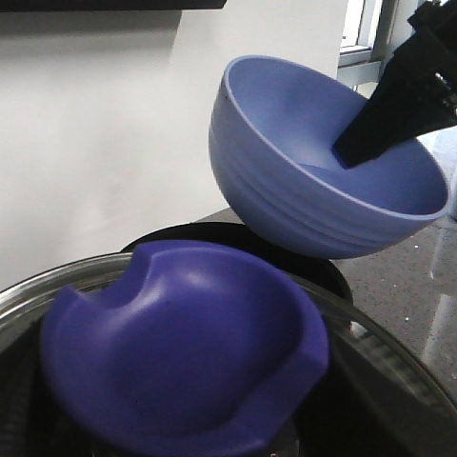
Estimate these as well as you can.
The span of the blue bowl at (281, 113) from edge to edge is 0.122 meters.
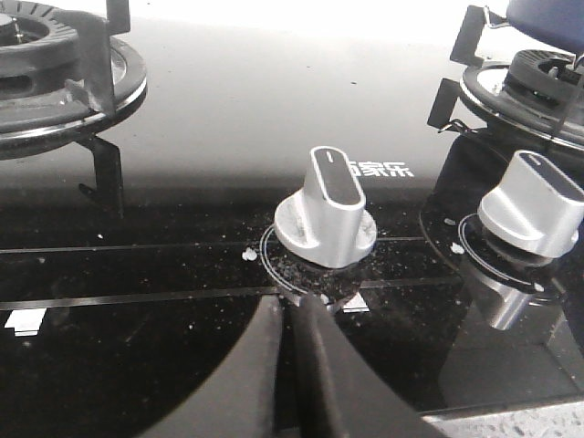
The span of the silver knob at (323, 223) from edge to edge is 0.038 meters.
